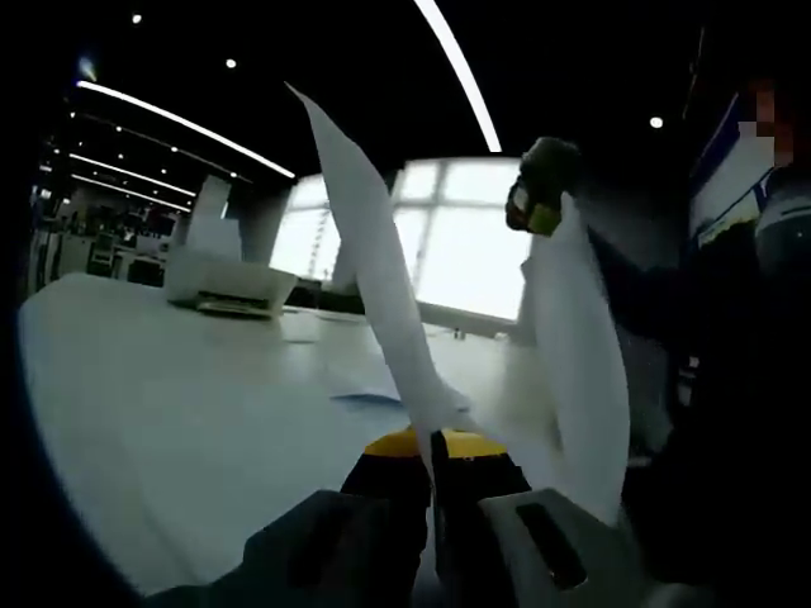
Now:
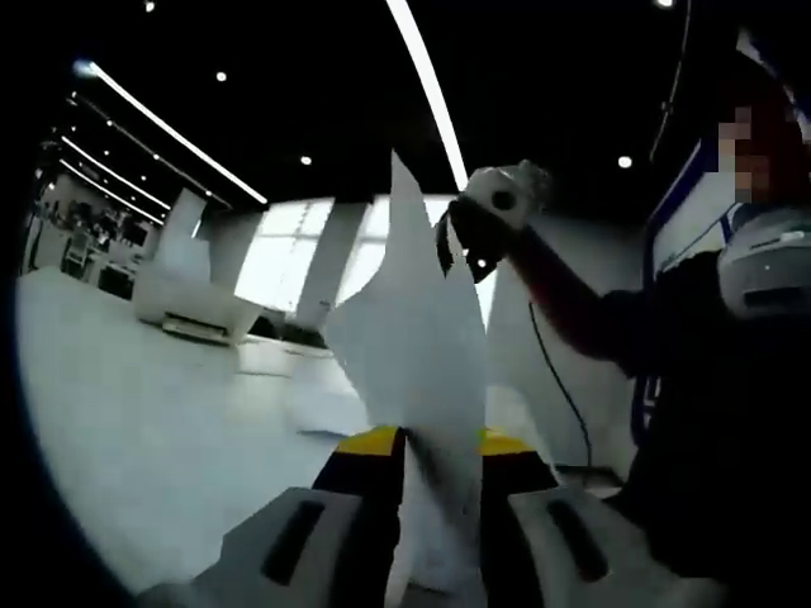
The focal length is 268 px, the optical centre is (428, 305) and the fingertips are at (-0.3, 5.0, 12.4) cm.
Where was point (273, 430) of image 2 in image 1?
[316, 398]
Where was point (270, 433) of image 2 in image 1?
[314, 402]
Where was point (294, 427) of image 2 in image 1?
[338, 395]
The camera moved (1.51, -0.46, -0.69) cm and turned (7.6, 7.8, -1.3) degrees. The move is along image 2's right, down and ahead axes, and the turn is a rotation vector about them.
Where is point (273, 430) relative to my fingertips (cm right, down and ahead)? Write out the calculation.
Match in image 1: (316, 398)
Lens distortion: too large to triangulate
Depth ≈ 25.3 cm
Right of the camera ≈ -18.5 cm
Down from the camera ≈ 14.8 cm
Offset = (right, down, depth) - fingertips = (-18.5, 14.8, 25.3) - (-0.3, 5.0, 12.4) = (-18.2, 9.8, 12.9) cm
Between the fingers? no
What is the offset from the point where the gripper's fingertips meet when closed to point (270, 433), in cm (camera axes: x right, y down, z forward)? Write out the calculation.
Match in image 1: (314, 402)
Lens distortion: too large to triangulate
Depth ≈ 24.1 cm
Right of the camera ≈ -18.2 cm
Down from the camera ≈ 14.7 cm
Offset = (right, down, depth) - fingertips = (-18.2, 14.7, 24.1) - (-0.3, 5.0, 12.4) = (-17.9, 9.7, 11.7) cm
Between the fingers? no
